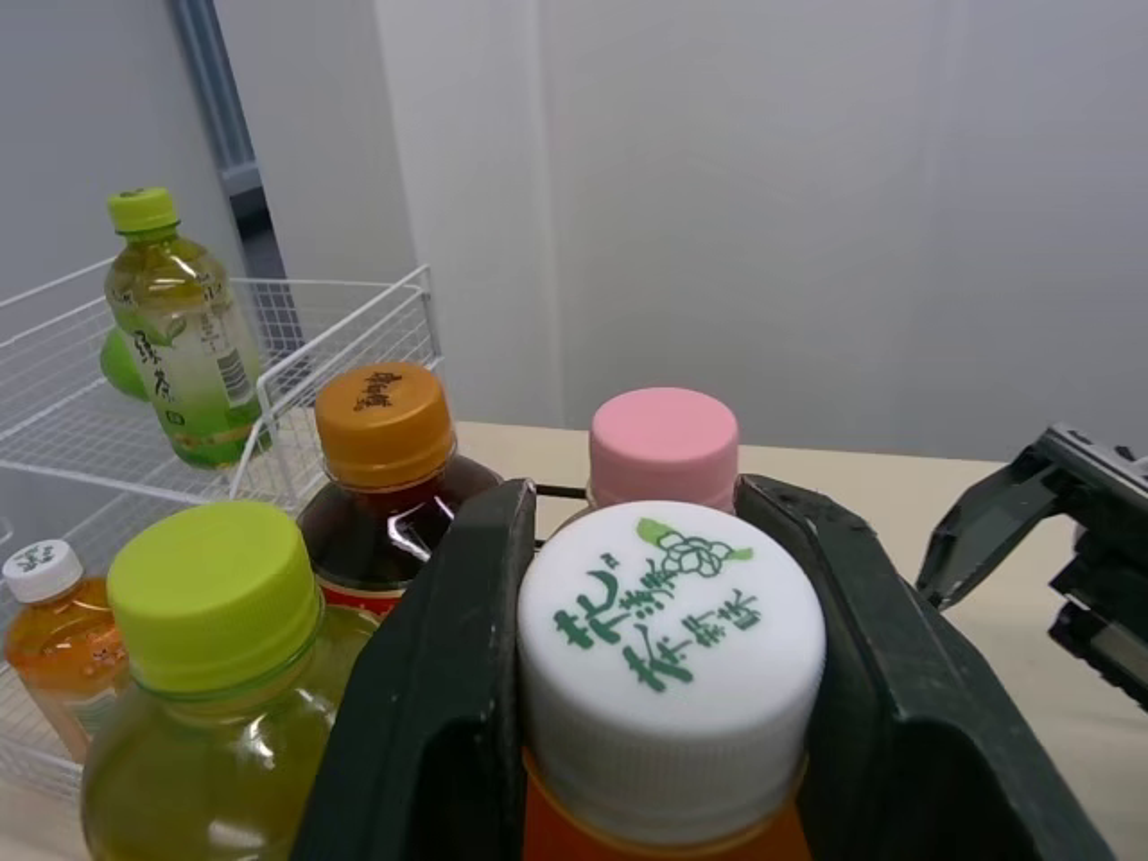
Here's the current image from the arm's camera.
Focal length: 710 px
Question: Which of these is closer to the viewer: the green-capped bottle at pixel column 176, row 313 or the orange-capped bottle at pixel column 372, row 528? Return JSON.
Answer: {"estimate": "orange-capped bottle"}

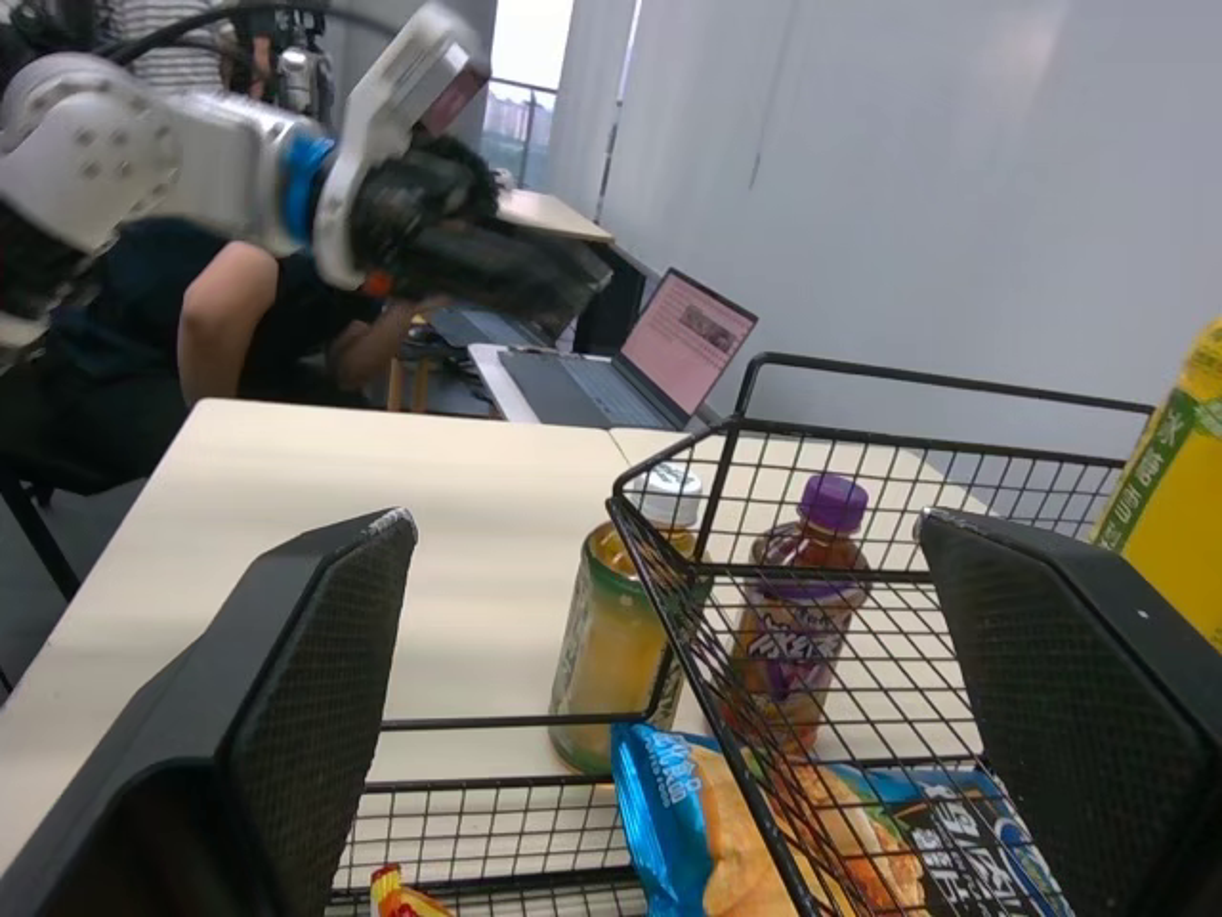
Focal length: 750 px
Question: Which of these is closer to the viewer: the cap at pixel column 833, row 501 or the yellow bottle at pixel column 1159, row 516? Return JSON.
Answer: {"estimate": "yellow bottle"}

